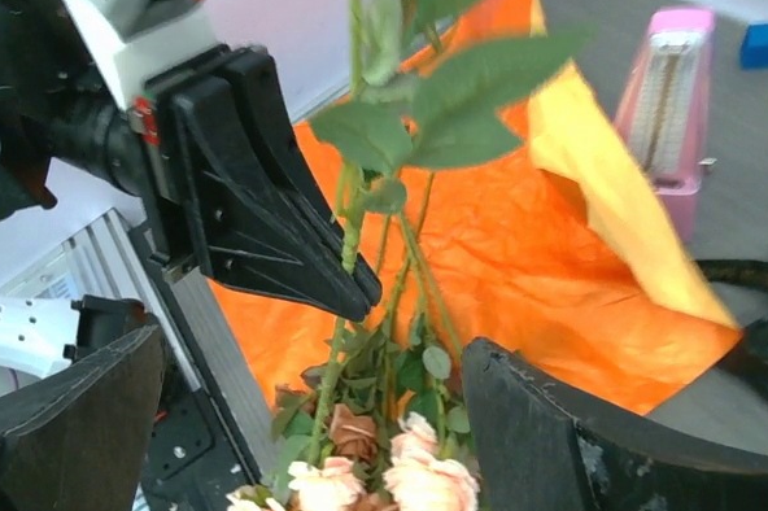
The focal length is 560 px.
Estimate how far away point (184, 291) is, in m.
0.690
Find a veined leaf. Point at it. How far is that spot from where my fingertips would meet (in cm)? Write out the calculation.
Where the fingertips would meet: pixel (309, 346), depth ≈ 14.9 cm
Veined leaf: pixel (357, 126), depth ≈ 18.2 cm
Forward = object depth − fingertip depth = 18.2 − 14.9 = 3.3 cm
Right of the fingertips ≈ 1.5 cm
Down from the fingertips ≈ -6.8 cm
Distance = √(forward² + right² + down²) = √(3.3² + 1.5² + (-6.8)²) = 7.7 cm
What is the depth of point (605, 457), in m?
0.076
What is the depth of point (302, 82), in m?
0.813
